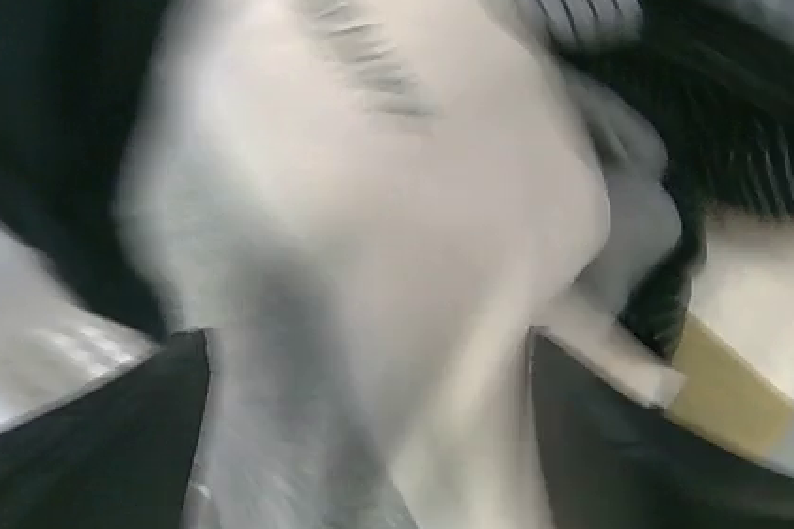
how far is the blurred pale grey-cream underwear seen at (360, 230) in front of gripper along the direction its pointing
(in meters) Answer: 0.036
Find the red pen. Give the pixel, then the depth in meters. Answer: red pen not visible
